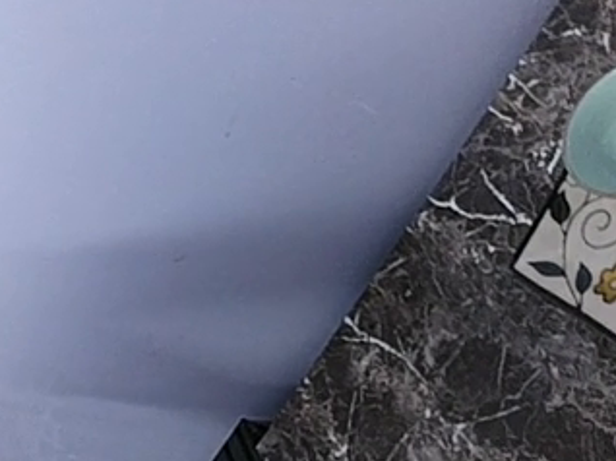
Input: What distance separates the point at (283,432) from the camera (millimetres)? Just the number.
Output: 726
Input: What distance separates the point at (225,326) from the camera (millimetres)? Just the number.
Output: 738
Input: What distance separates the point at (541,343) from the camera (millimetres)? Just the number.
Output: 507
